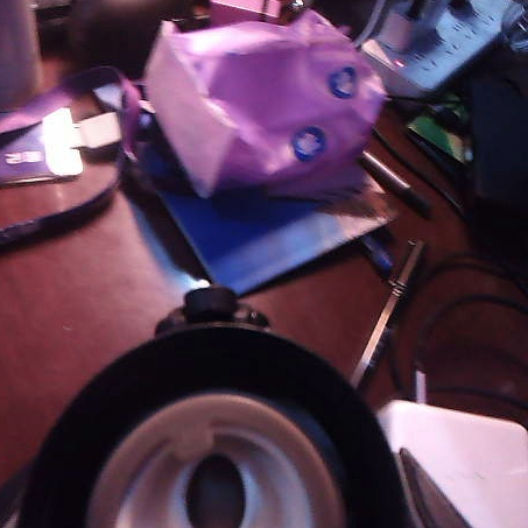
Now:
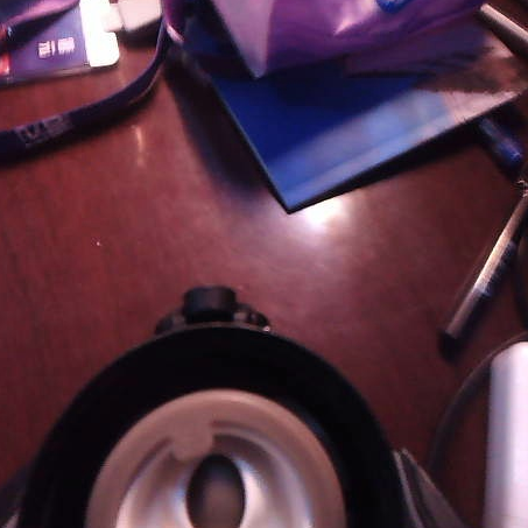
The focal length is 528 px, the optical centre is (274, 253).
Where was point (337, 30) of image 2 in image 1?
[266, 171]
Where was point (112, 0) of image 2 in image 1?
[74, 122]
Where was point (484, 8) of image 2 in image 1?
[364, 155]
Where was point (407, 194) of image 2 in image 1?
[312, 290]
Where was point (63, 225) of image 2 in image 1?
[35, 312]
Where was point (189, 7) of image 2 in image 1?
[142, 134]
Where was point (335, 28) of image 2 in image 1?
[265, 169]
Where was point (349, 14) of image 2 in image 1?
[274, 160]
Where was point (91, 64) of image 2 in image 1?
[54, 174]
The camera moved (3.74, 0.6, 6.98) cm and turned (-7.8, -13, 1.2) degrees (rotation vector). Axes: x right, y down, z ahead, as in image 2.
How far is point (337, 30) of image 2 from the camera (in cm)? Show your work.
In image 1: (266, 171)
Lens distortion: small
With the camera's turn undone = (266, 171) rotated by (7.8, 13, -1.2) degrees = (387, 91)
Parallax in y = 91 - 30 = 61 px
Pixels from centre = 91 - 253 = -162 px
Depth = (focal length × move down - pixels from centre × move ahead) / parallax = (528 × 0.6 - (-162) × 6.98) / 61 = (316.8 - (-1130.76)) / 61 = 1447.56 / 61 = 23.7 cm
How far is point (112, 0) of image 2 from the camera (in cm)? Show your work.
In image 1: (74, 122)
Lens distortion: small
With the camera's turn undone = (74, 122) rotated by (7.8, 13, -1.2) degrees = (194, 56)
Parallax in x = 194 - 112 = 82 px
Pixels from centre = 194 - 274 = -80 px
Depth = (focal length × move right - pixels from centre × move ahead) / parallax = (528 × 3.74 - (-80) × 6.98) / 82 = (1974.72 - (-558.4)) / 82 = 2533.12 / 82 = 30.9 cm
